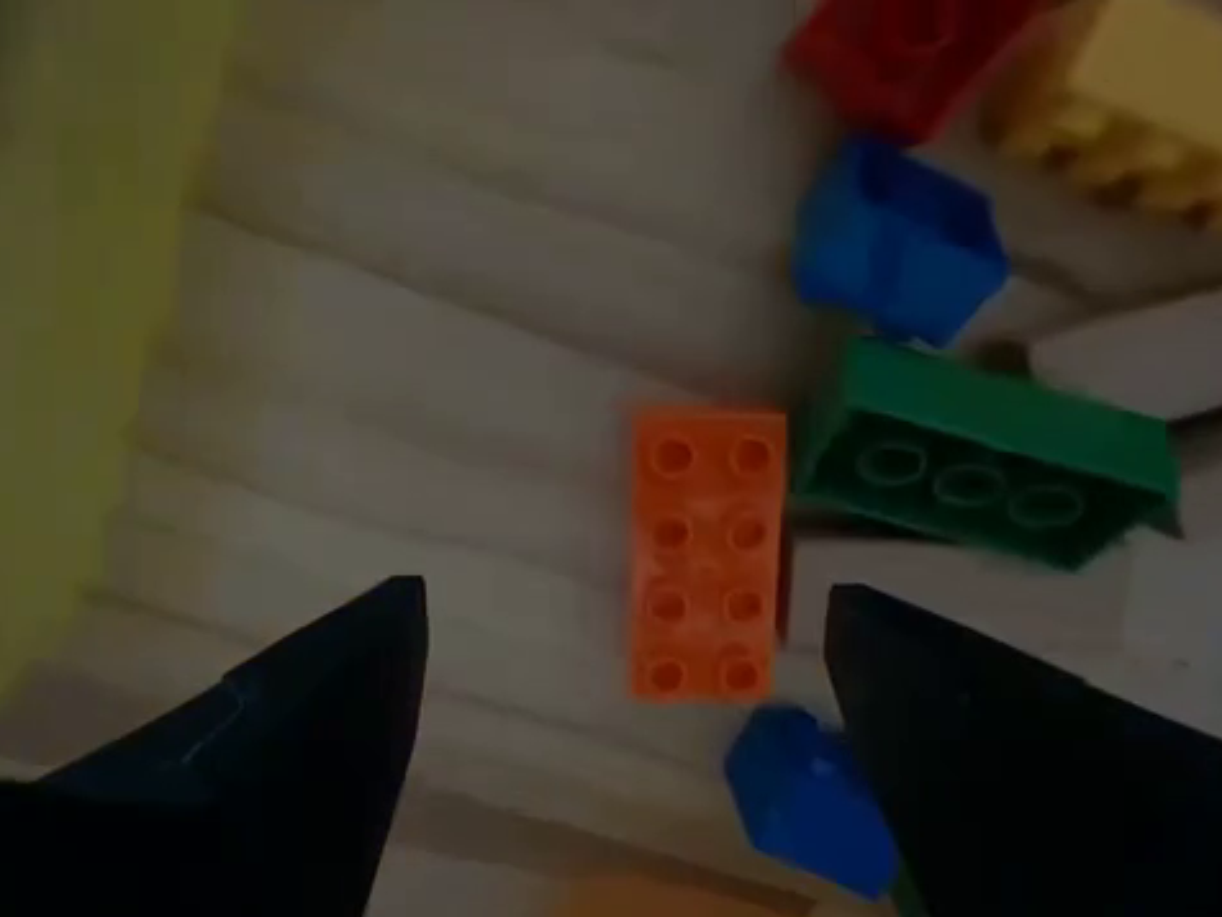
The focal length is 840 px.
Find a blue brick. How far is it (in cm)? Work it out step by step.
Position in the image: (899, 255)
Endpoints: (865, 319), (939, 172)
Size in pixels = sqrt((939 - 865)**2 + (319 - 172)**2) = 165 px
Physical size ~ 3.2 cm
Depth = focal length * physical size / size in pixels = 840 * 3.2 / 165 = 16.3 cm
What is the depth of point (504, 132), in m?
0.177
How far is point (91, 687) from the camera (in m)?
0.205
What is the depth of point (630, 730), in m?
0.208
